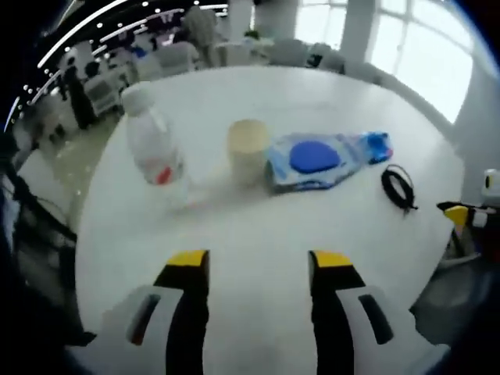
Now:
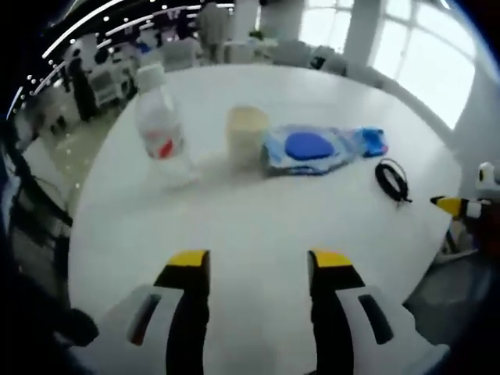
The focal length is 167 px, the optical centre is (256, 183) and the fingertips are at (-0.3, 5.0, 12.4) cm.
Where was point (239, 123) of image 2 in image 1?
[239, 142]
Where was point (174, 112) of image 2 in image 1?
[168, 134]
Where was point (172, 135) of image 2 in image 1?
[169, 162]
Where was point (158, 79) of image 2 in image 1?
[145, 101]
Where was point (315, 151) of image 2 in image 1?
[320, 163]
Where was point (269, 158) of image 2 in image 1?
[274, 174]
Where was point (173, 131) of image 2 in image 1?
[170, 158]
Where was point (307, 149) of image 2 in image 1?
[312, 161]
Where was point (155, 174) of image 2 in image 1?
[156, 198]
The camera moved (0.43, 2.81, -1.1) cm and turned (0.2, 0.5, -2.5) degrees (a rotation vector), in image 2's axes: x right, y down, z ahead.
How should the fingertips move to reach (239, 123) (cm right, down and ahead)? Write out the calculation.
Match in image 1: (239, 142)
Lens distortion: too large to triangulate
Estimated depth ≈ 21.4 cm
Right of the camera ≈ -2.3 cm
Down from the camera ≈ -8.1 cm
From the fingertips = (right, down, depth) - fingertips = (-2.3, -8.1, 21.4) - (-0.3, 5.0, 12.4) = (-2.0, -13.1, 9.0) cm
Would the fingertips close on that exact spot? no
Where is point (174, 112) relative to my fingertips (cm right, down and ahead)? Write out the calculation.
Match in image 1: (168, 134)
Lens distortion: too large to triangulate
Estimated depth ≈ 16.2 cm
Right of the camera ≈ -9.4 cm
Down from the camera ≈ -8.2 cm
From the fingertips = (right, down, depth) - fingertips = (-9.4, -8.2, 16.2) - (-0.3, 5.0, 12.4) = (-9.1, -13.2, 3.8) cm
Would the fingertips close on that exact spot? no
